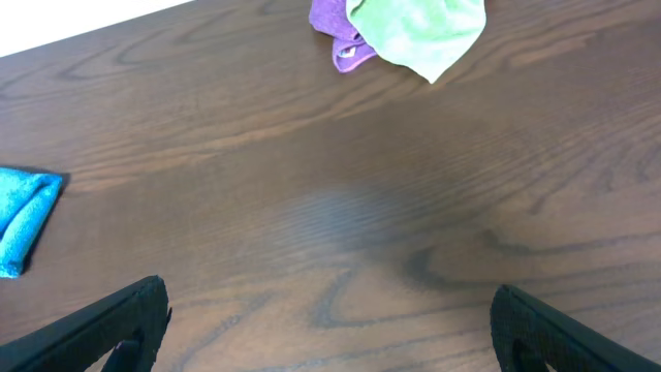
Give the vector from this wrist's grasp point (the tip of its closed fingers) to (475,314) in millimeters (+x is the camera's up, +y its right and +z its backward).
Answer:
(-75, 125, -186)

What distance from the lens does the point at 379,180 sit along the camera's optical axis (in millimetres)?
356

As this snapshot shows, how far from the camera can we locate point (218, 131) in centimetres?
42.1

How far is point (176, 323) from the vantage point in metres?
0.31

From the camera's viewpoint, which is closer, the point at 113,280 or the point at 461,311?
the point at 461,311

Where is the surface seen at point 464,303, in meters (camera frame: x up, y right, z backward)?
(-0.102, 0.118, -0.287)

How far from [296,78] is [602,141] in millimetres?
354

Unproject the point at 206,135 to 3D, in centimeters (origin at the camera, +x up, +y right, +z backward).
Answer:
(6.1, -15.3, -42.1)

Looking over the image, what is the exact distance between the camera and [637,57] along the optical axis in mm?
385

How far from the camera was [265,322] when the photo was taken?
302mm

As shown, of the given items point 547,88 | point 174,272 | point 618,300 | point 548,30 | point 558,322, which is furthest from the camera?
point 548,30

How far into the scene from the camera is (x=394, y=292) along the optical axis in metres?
0.30

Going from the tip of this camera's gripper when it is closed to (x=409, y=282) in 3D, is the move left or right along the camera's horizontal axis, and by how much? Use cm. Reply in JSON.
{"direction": "right", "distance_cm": 7.4}

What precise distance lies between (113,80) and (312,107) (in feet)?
1.06

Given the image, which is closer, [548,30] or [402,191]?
[402,191]

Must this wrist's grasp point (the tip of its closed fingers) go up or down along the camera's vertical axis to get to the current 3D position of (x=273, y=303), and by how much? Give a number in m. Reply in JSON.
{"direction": "down", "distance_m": 0.075}

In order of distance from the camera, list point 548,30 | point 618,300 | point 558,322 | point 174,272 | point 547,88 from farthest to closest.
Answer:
point 548,30
point 547,88
point 174,272
point 618,300
point 558,322

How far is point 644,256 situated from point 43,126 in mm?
717

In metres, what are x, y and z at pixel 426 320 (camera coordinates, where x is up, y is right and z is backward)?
(-0.116, 0.084, -0.284)

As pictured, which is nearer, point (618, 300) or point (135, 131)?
point (618, 300)

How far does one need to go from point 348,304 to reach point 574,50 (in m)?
0.41

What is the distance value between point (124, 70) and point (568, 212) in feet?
1.99

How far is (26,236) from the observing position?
0.37 meters

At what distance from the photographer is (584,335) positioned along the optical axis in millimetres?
65

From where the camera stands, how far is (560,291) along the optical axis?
0.28 m

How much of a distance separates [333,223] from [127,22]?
0.53m

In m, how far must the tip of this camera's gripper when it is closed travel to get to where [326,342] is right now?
0.22
